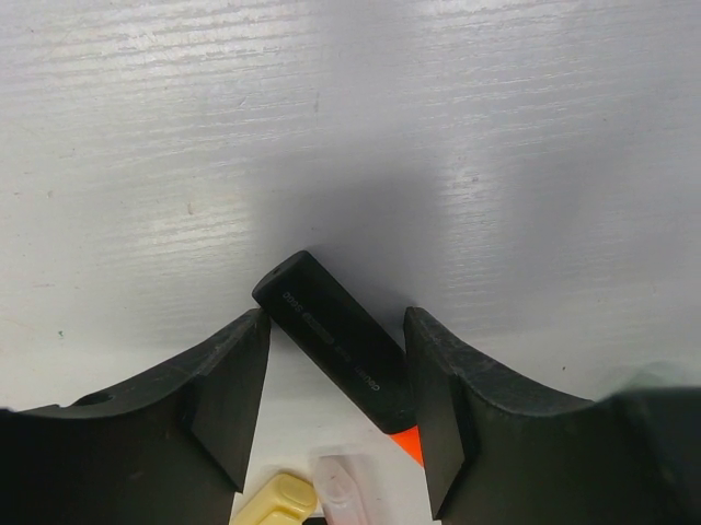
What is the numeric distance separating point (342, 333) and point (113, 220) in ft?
0.26

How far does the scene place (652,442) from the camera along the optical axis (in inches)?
1.30

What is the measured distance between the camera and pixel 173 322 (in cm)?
15.1

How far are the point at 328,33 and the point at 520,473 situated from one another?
105 mm

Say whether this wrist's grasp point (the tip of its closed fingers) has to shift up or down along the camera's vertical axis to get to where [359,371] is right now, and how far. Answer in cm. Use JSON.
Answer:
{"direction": "down", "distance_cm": 1.8}

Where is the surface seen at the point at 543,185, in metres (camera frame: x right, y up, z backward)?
(0.056, 0.025, -0.125)

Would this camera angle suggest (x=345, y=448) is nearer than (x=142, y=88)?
No

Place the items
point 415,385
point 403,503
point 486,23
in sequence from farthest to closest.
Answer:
point 403,503
point 415,385
point 486,23

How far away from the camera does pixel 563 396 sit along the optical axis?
2.79 inches

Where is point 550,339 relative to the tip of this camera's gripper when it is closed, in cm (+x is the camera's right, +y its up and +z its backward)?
(7.6, -0.9, -0.3)

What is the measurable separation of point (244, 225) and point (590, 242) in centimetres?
10.9

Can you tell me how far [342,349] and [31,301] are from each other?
11.0 cm

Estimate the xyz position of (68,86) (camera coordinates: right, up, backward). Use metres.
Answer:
(-0.077, 0.049, -0.114)

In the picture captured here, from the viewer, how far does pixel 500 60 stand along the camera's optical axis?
110 millimetres

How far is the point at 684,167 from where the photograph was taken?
12.2 centimetres

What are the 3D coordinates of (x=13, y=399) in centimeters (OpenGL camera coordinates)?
(-13.6, -5.3, -17.0)

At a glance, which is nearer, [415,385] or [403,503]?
[415,385]

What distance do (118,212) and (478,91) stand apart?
0.365ft

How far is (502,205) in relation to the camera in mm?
128

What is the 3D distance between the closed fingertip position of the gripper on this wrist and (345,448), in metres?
0.07

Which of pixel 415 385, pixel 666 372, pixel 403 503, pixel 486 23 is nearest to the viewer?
pixel 486 23

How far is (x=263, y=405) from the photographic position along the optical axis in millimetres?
169

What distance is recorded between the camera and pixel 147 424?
0.07 m

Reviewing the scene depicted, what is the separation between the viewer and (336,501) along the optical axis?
0.17 meters

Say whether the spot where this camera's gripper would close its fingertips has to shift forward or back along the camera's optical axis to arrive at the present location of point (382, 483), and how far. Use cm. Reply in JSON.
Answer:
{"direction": "forward", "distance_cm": 4.2}

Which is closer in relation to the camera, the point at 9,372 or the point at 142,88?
the point at 142,88

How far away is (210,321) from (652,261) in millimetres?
149
